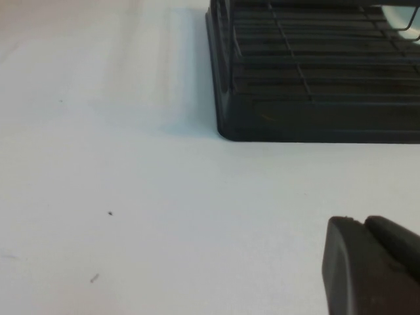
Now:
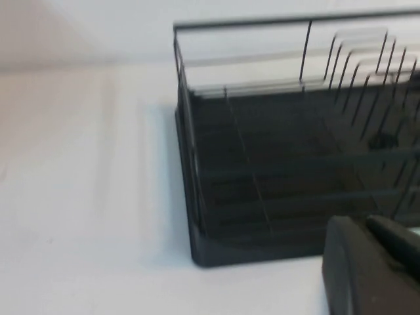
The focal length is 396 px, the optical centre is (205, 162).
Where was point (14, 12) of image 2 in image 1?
out of view
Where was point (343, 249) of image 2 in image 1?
on the gripper
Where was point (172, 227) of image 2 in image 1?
[196, 105]
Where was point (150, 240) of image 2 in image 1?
[172, 114]
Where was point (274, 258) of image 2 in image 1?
[311, 133]
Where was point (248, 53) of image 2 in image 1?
out of view
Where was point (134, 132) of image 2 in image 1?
[160, 27]
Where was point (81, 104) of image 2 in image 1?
[106, 3]
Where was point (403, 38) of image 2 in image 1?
out of view
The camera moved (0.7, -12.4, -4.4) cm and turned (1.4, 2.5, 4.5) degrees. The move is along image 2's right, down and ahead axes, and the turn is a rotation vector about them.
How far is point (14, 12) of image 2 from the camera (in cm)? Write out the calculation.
Same point in image 1: out of view, so can't triangulate
Depth ≈ 65.2 cm
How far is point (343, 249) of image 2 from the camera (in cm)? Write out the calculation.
Same point in image 1: it moves with the camera, so can't triangulate
Depth ≈ 9.8 cm
